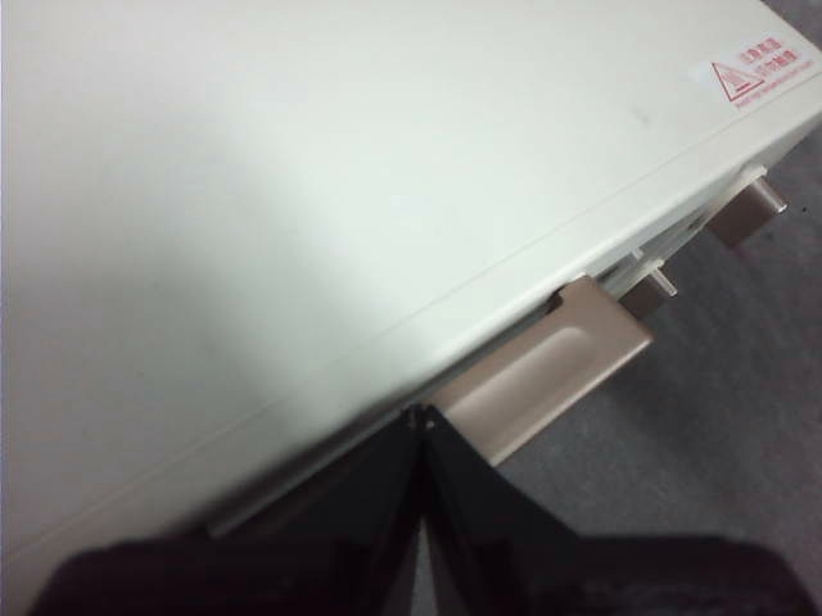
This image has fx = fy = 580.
range to the narrow point at <418, 425> from gripper tips: 0.7 centimetres
